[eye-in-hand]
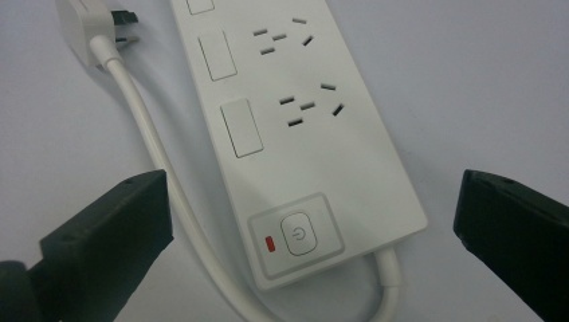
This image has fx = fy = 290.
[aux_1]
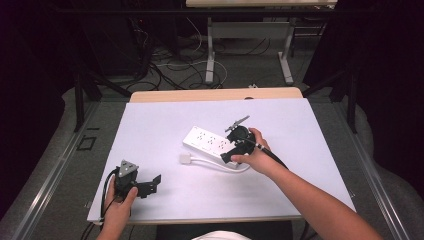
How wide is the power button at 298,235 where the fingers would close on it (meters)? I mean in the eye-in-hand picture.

0.013 m

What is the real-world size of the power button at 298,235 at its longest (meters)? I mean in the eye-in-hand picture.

0.019 m

